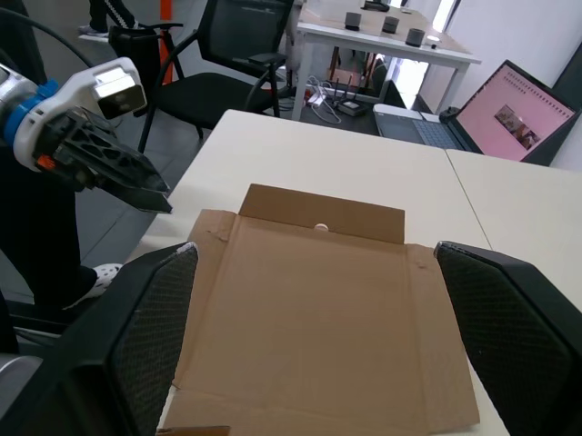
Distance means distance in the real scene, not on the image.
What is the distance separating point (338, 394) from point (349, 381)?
0.015m

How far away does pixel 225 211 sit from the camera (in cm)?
39.3

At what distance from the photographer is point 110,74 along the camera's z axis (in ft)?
1.011

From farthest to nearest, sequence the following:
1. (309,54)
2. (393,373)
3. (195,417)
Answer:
(309,54), (393,373), (195,417)

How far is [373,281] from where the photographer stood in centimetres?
35.6

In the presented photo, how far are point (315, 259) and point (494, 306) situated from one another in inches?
11.58

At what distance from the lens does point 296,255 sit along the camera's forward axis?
1.208 feet

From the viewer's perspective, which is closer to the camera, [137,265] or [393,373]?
[137,265]

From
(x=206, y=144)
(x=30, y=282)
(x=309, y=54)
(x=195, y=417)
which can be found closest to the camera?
(x=195, y=417)

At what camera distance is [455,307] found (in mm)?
94

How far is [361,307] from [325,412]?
10.5 centimetres

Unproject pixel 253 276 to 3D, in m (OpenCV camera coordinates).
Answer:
(-0.038, 0.054, 0.339)

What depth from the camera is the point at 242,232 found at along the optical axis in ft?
1.241

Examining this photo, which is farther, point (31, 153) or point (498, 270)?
point (31, 153)

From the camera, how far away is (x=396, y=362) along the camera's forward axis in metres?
0.290

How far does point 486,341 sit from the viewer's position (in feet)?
0.255

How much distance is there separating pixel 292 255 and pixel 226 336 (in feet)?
0.371

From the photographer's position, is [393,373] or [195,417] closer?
[195,417]

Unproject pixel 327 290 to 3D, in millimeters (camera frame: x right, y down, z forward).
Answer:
(33, 67, 340)

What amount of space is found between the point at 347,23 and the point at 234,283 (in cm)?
135.5

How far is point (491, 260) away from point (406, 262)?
0.315 metres

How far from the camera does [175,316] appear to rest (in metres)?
0.084

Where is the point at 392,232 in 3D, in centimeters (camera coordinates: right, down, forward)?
(10.6, 1.4, 37.8)
